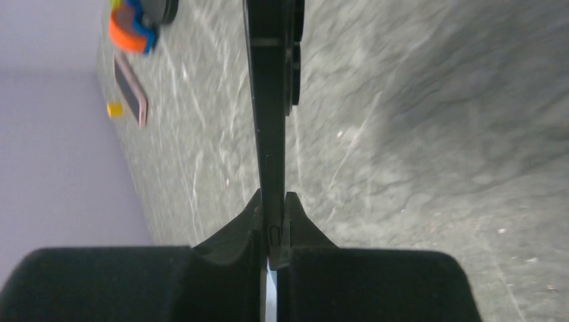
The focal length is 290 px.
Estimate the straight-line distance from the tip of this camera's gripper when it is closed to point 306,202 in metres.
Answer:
0.133

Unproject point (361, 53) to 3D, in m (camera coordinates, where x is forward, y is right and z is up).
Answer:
(0.200, 0.049, 0.073)

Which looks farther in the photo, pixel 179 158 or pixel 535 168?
pixel 179 158

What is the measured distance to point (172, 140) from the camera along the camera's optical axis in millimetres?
497

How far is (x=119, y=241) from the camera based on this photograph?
0.754 metres

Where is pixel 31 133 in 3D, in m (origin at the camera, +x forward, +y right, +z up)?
(0.707, -0.636, 0.063)

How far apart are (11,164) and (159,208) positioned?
14.51 inches

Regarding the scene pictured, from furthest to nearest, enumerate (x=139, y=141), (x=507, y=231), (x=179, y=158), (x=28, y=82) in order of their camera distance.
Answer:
1. (x=28, y=82)
2. (x=139, y=141)
3. (x=179, y=158)
4. (x=507, y=231)

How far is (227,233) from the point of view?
8.8cm

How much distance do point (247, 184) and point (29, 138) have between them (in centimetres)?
68.8

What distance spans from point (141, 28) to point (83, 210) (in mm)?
538

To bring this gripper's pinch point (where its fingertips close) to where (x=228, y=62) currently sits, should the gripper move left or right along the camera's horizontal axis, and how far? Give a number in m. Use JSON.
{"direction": "left", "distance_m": 0.061}

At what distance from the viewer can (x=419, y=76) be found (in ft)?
0.575

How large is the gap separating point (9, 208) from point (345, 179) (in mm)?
799

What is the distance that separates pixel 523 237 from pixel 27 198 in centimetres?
90.2

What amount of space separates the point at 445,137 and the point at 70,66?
0.926 m

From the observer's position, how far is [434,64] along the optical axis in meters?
0.167

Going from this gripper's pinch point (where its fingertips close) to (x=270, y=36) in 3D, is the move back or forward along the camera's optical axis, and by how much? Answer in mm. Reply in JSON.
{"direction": "back", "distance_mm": 89}

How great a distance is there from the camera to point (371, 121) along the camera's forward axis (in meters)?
0.206

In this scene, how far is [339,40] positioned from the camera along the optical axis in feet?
0.689

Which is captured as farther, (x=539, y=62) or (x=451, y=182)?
(x=451, y=182)

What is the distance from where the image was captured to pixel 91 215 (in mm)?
734

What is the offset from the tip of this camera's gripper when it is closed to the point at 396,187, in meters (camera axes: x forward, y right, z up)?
(0.055, 0.081, -0.001)

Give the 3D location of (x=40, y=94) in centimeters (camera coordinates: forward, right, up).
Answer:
(73.9, -64.0, 16.8)

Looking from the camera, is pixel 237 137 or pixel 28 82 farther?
pixel 28 82

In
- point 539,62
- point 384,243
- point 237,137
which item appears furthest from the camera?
point 237,137

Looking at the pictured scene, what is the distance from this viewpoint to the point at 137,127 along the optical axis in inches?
24.67
